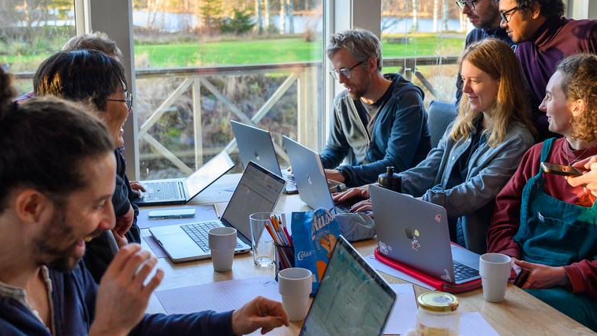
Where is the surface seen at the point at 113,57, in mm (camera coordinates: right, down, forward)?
(-494, -294, 2021)

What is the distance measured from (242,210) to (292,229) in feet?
2.05

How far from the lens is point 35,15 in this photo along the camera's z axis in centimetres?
327

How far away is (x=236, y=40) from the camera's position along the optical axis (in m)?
3.65

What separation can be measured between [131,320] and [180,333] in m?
0.36

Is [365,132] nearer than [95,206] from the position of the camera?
No

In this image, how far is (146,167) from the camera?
365 cm

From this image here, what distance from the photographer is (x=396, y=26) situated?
383cm

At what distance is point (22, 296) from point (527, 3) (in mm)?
2123

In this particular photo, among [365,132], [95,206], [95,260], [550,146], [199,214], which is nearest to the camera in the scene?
[95,206]

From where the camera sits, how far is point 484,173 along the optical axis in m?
2.39

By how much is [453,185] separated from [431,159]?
25 centimetres

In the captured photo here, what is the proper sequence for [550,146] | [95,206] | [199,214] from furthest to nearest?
[199,214], [550,146], [95,206]

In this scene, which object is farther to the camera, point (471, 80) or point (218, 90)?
point (218, 90)

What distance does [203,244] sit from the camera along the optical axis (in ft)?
7.10

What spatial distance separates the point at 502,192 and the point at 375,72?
3.72 ft

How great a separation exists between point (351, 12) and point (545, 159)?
173 centimetres

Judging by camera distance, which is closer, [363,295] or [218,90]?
[363,295]

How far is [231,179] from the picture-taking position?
10.2 ft

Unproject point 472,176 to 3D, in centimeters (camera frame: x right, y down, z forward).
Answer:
(60, 3, 250)

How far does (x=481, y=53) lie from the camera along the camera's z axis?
2.50 m

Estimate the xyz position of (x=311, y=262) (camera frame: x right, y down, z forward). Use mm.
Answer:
(30, 223, 1729)

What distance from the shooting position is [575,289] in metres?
1.88
